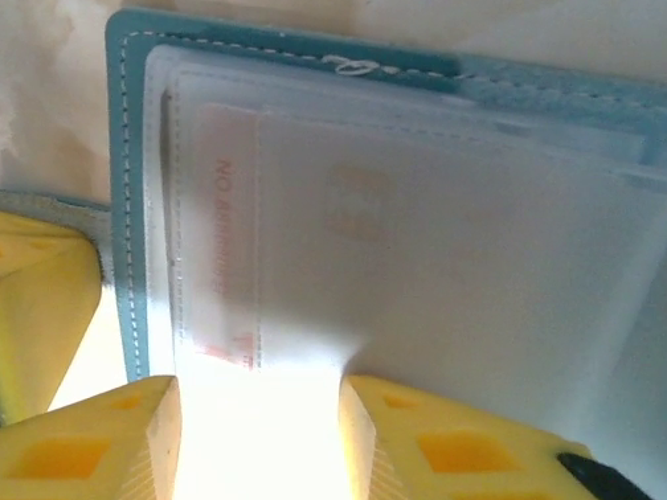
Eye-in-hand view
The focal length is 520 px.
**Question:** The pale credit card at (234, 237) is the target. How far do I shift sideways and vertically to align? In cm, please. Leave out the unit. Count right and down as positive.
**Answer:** (-0.5, -2.7)

